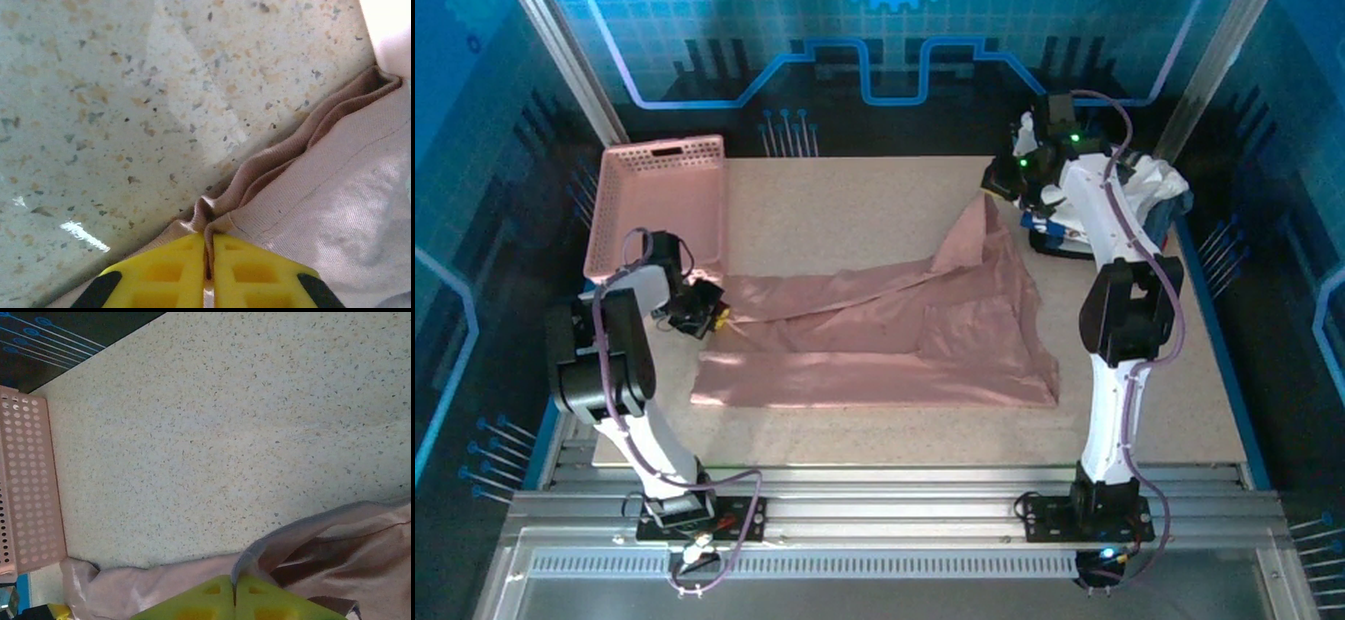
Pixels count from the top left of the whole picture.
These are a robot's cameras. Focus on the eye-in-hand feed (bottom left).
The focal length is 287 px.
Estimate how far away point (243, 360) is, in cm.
29.3
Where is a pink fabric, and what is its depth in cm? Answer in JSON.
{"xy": [390, 554], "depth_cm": 21.6}
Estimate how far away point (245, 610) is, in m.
0.07
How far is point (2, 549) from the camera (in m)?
0.43
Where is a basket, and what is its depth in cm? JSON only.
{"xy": [26, 488], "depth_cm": 47.9}
